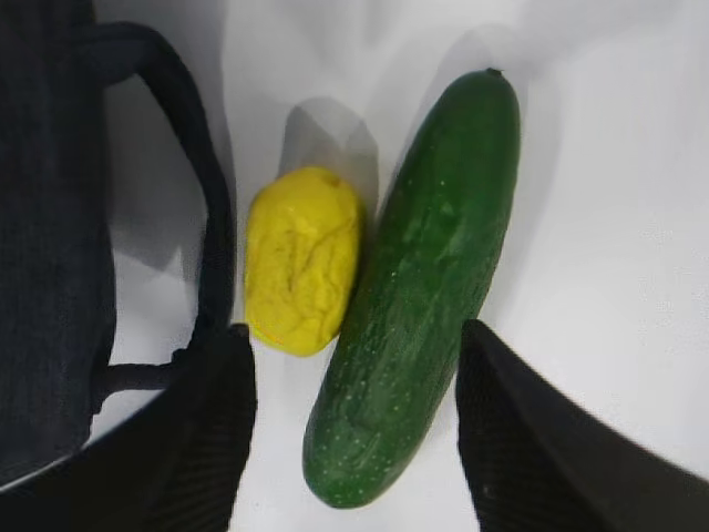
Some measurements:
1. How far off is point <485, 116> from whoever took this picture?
17.4 cm
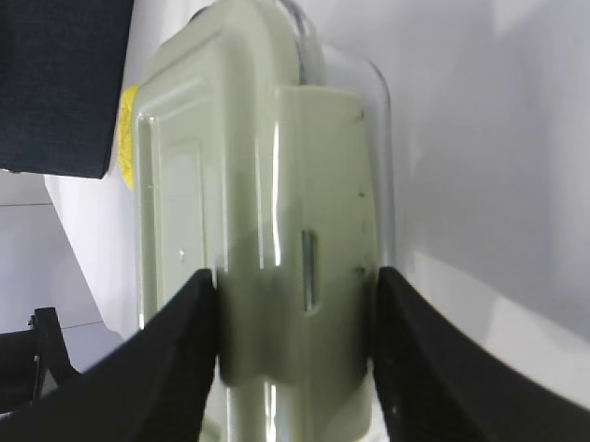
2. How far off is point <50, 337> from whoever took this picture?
60.8 cm
